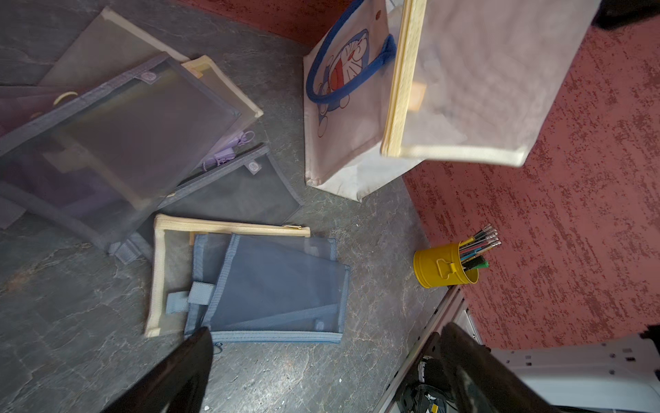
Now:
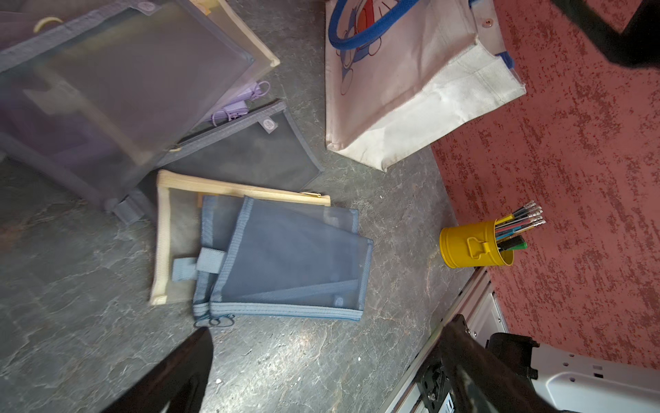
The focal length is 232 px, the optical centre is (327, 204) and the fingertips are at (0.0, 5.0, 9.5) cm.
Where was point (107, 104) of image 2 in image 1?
[112, 160]
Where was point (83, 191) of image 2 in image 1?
[90, 238]
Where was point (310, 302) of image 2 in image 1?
[293, 327]
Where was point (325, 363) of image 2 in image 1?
[307, 386]
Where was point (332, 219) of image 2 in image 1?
[312, 248]
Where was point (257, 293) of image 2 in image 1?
[244, 321]
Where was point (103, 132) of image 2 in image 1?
[108, 184]
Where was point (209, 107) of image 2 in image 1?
[201, 157]
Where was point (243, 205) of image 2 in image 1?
[230, 241]
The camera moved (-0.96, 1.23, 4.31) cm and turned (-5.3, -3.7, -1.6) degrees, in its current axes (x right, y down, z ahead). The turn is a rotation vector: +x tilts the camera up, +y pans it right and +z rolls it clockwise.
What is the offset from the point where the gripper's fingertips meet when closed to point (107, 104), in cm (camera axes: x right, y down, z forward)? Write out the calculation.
Match in image 1: (112, 160)
Lens distortion: small, but non-square pixels can throw off triangulation
Depth ≈ 20.9 cm
Right of the camera ≈ -20.0 cm
Down from the camera ≈ -8.5 cm
Offset = (right, down, depth) − fingertips = (-20.0, -8.5, 20.9) − (0.0, 5.0, 9.5) = (-20.0, -13.5, 11.4) cm
Between the fingers? no
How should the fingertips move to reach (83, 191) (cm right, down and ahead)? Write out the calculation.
Match in image 1: (90, 238)
Lens distortion: small
Without the rotation = (90, 238) rotated by (5.3, 3.7, 1.6) degrees = (120, 209)
Shift in x = 120 − 83 = 37 px
Pixels from centre = 120 − 327 = -207 px
Depth = (focal length × move right − pixels from centre × move ahead) ÷ shift = (232 × (-0.96) − (-207) × 4.31) ÷ 37 = (-222.72 − (-892.17)) ÷ 37 = 669.45 ÷ 37 = 18.1 cm
Right of the camera ≈ -19.2 cm
Down from the camera ≈ -0.9 cm
Offset = (right, down, depth) − fingertips = (-19.2, -0.9, 18.1) − (0.0, 5.0, 9.5) = (-19.2, -5.9, 8.6) cm
Between the fingers? no
